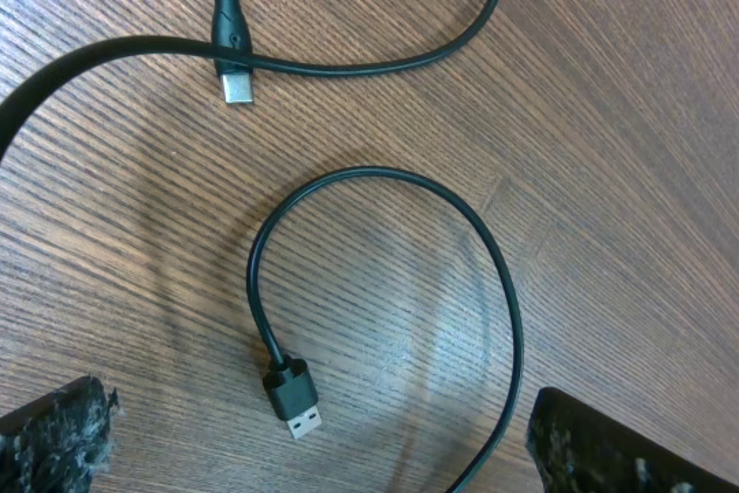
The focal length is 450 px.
> In gripper-forward terms, how far away is the plug @ column 289, row 385 from the tips? Answer in cm.
Approximately 3.7 cm.
> which way to nudge the arm for the plug @ column 289, row 385, left or right
Left.
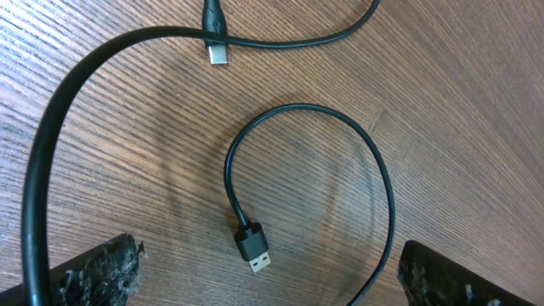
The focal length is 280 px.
> In gripper-forward terms, how far away is the plug @ column 250, row 238 from the tips? Answer in cm.
Approximately 3.7 cm.
> which way to nudge the arm for the plug @ column 250, row 238, left or right
Left.
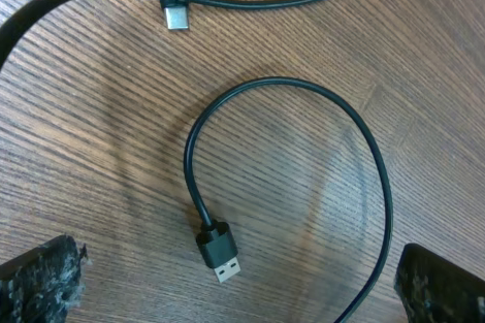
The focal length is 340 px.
> In gripper-forward terms, how far away is the plug @ column 216, row 241 from the tips? Answer in cm.
Approximately 3.7 cm.
> which way to nudge the arm for the plug @ column 216, row 241, left or right
Left.
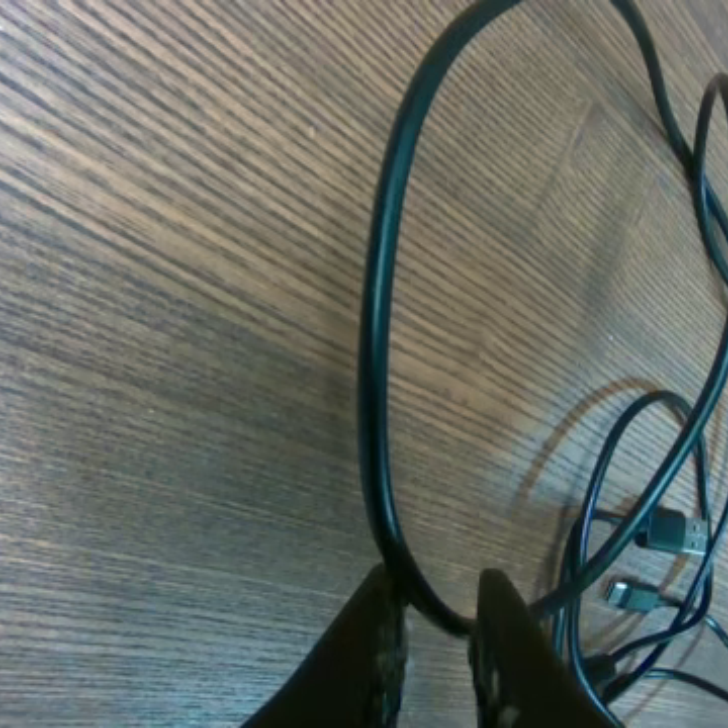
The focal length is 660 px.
> In gripper-forward terms, how far away is the plug @ column 674, row 534 from the tips? Answer in cm.
Approximately 11.9 cm.
> which way to nudge the arm for the plug @ column 674, row 534, left or right
Right.
